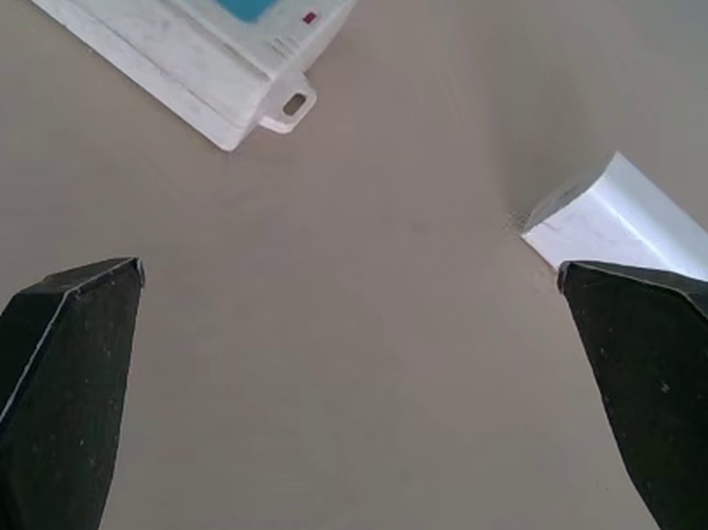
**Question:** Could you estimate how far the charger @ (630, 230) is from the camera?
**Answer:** Around 21.9 centimetres.

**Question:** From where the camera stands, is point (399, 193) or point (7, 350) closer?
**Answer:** Point (7, 350) is closer to the camera.

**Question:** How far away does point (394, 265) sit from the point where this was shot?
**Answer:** I'd say 21.8 centimetres.

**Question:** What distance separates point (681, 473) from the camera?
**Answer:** About 8.0 centimetres from the camera.

